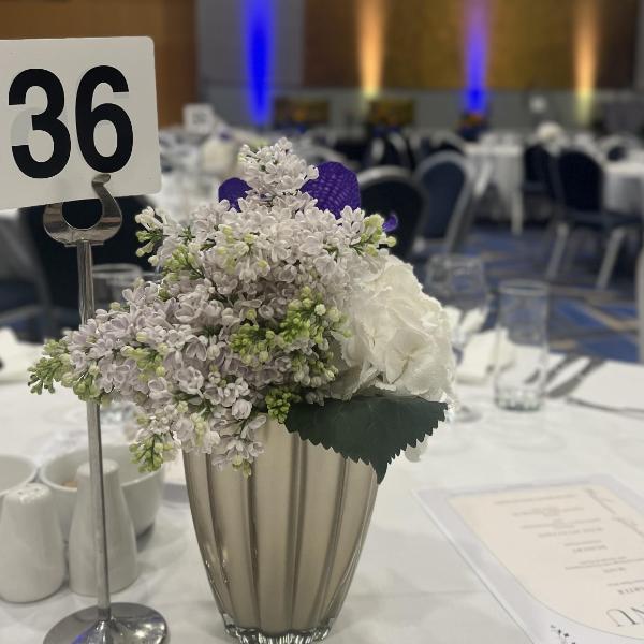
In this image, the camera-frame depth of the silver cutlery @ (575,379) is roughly 131.9 centimetres.
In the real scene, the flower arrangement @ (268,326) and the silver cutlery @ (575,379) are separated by 61.9 centimetres, point to point.
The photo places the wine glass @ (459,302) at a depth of 125.8 centimetres.
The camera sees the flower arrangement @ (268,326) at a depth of 77.5 centimetres.
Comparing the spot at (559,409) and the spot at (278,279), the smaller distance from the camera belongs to the spot at (278,279).
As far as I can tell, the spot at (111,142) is 82.6 centimetres from the camera.
